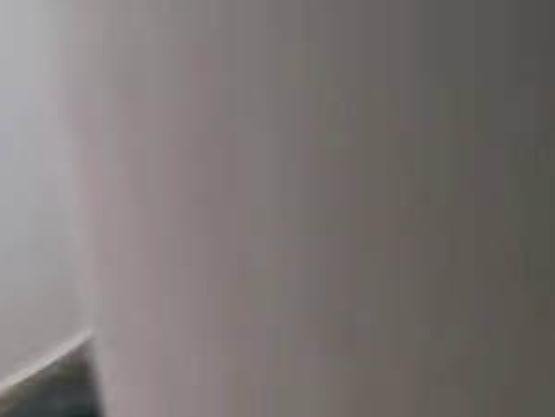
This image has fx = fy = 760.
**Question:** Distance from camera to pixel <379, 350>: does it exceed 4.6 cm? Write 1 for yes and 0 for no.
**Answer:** 1

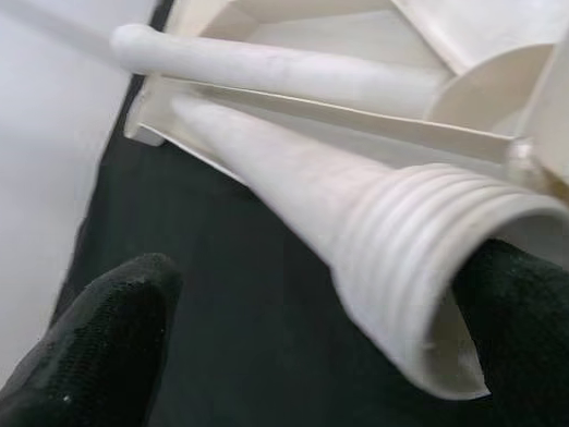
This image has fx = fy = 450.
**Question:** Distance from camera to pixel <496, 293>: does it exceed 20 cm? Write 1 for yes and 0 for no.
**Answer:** 0

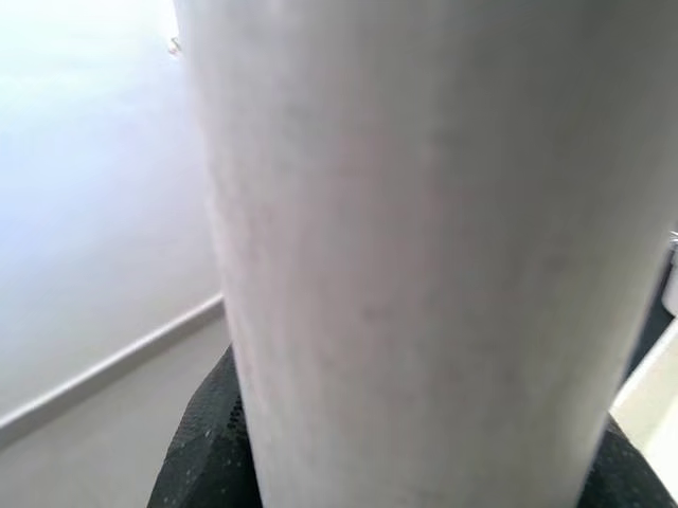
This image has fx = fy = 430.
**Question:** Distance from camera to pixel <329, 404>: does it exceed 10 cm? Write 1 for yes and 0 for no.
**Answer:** 0

